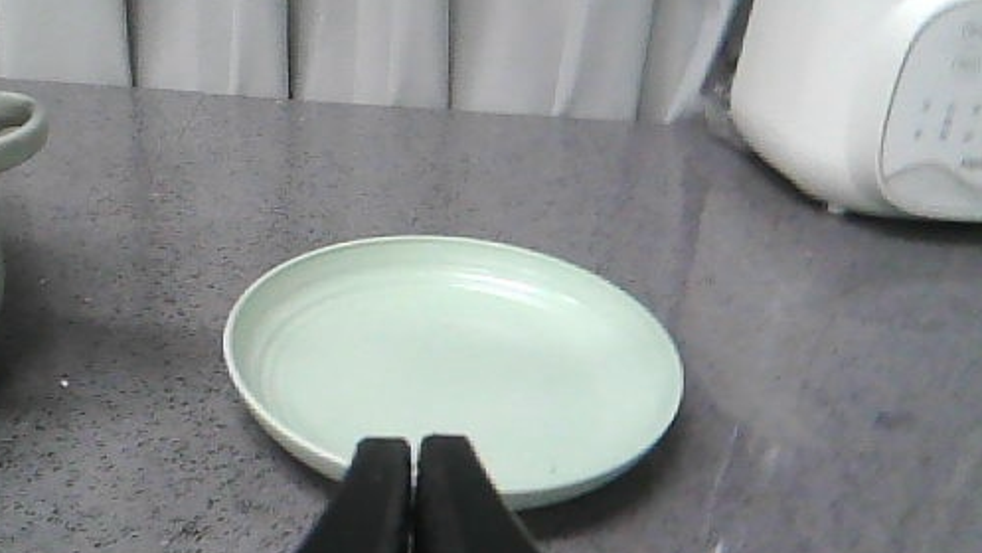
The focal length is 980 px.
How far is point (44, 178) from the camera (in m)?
0.605
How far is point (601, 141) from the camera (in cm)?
73.8
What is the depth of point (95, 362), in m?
0.436
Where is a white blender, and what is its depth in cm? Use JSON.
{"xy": [894, 76], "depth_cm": 55.9}
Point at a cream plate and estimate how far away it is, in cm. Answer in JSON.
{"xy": [409, 334], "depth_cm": 45.7}
